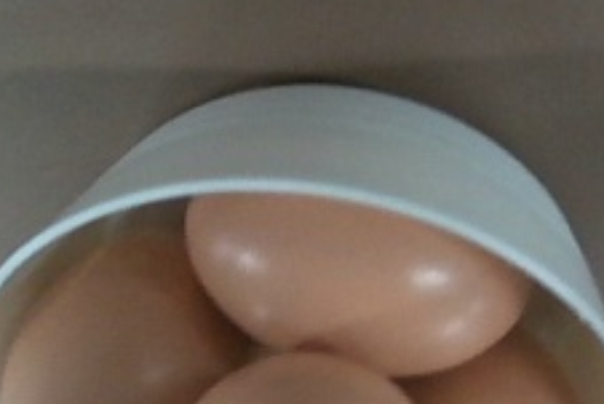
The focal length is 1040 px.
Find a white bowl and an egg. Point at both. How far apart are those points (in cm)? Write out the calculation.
White bowl: at (300, 140), depth ~ 16.0 cm
Egg: at (359, 282), depth ~ 15.8 cm
Gap across the image ~ 2.4 cm
Depth gap = 16.0 - 15.8 = 0.2 cm
Straight-line distance = sqrt(gap across the image**2 + depth gap**2) = sqrt(2.4**2 + 0.2**2) = 2.4 cm
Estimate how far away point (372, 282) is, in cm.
15.8
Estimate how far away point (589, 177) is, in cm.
19.4
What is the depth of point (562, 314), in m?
0.187
